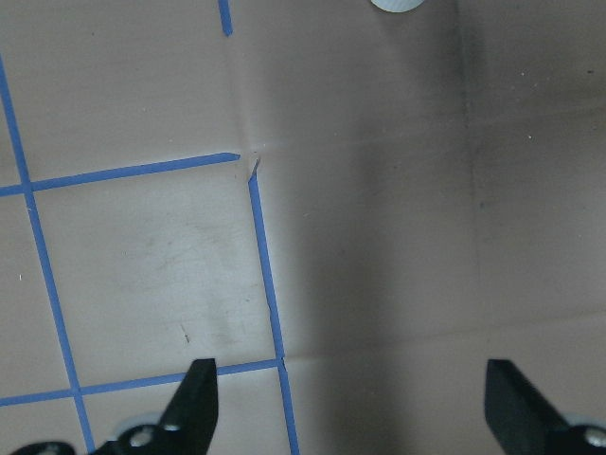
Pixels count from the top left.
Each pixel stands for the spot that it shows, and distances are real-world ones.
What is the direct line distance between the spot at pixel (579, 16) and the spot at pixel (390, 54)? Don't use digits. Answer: Twenty centimetres
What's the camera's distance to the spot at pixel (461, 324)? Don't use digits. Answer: Fifty centimetres
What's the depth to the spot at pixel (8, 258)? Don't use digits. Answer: Forty-eight centimetres
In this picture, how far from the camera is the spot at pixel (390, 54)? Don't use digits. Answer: Forty-five centimetres
